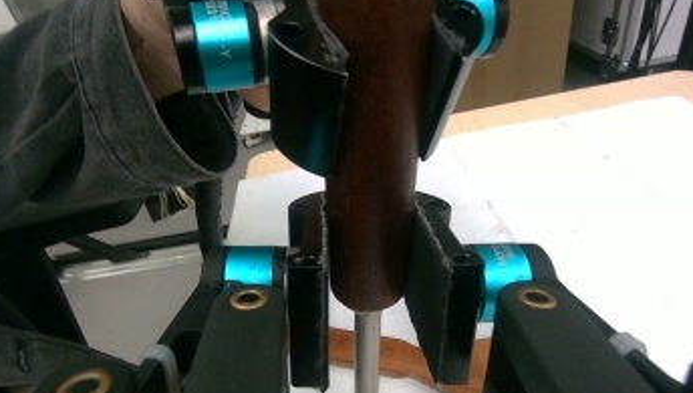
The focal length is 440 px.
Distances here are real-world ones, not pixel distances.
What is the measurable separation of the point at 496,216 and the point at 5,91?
367mm

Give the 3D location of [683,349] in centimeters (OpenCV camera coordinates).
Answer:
(19.3, 8.8, 25.8)

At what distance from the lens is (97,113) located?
22.1cm

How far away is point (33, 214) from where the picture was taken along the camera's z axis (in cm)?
36.0

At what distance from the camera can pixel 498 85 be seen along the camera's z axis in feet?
6.323

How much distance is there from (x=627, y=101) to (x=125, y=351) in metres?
1.286

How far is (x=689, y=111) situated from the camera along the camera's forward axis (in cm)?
48.1

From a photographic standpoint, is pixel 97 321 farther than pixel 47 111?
Yes

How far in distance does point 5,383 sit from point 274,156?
365mm

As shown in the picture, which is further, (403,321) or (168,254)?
(168,254)

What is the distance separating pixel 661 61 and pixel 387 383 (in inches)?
83.89

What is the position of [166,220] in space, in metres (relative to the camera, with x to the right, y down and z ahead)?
(-0.736, 0.099, 1.742)

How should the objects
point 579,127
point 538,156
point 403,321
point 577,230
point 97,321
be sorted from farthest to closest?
1. point 97,321
2. point 579,127
3. point 538,156
4. point 577,230
5. point 403,321

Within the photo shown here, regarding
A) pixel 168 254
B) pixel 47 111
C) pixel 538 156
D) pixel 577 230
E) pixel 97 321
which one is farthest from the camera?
pixel 168 254

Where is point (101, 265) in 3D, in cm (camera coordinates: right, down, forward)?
(-90.6, 25.3, 155.4)

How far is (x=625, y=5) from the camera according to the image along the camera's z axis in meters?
1.880

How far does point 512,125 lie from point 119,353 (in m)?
1.195

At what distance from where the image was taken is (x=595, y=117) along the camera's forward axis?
504 mm

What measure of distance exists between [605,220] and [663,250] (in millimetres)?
46

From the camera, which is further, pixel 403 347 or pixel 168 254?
pixel 168 254

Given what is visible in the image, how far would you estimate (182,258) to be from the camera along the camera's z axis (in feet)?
4.938

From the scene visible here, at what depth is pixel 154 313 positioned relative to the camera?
4.287ft

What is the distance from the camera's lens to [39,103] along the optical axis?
0.236 m
